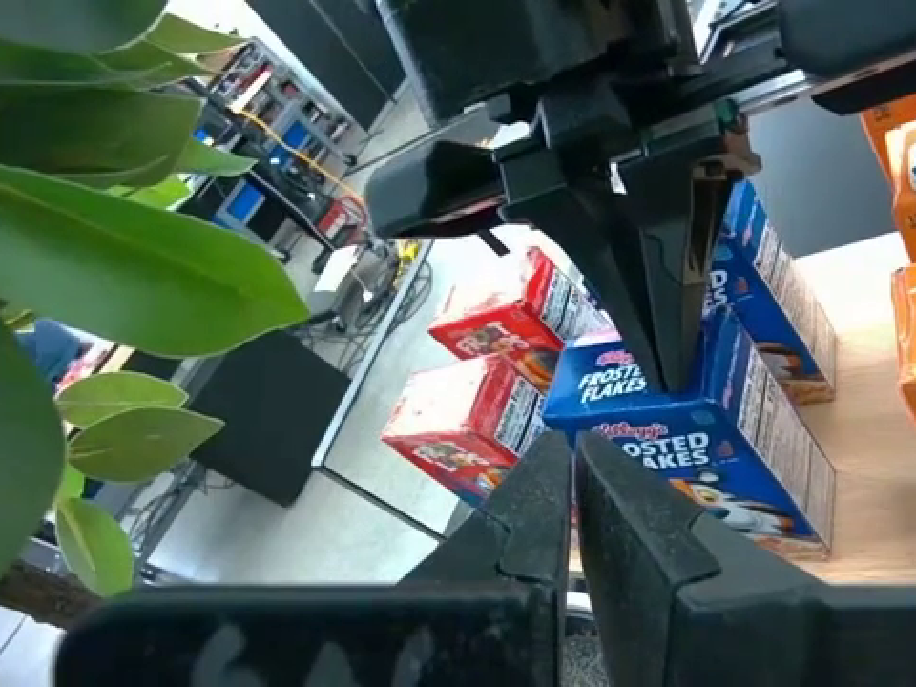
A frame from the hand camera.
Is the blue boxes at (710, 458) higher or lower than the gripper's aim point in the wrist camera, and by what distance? down 2.1 inches
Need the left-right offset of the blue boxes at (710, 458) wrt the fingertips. right 2.3 inches
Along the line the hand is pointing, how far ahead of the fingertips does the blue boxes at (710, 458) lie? 3.7 inches
